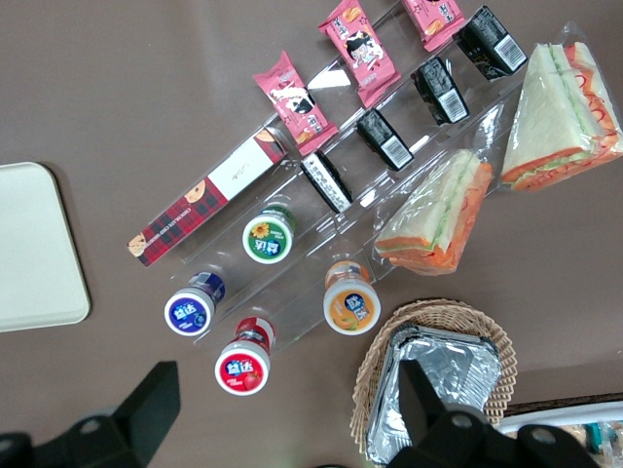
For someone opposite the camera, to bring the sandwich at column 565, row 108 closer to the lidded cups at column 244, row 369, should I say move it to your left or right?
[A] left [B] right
B

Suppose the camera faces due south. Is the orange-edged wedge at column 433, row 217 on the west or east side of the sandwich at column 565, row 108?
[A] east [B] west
A

